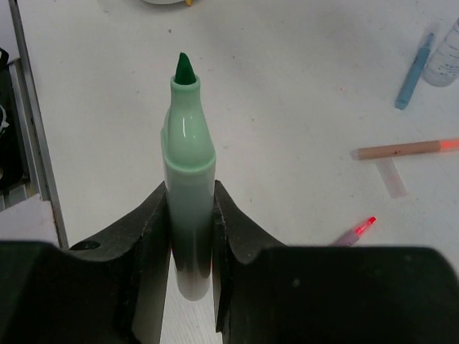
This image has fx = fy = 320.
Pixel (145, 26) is 0.0 inches above the tabletop.
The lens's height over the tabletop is 13.0 inches.
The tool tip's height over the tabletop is 7.4 inches.
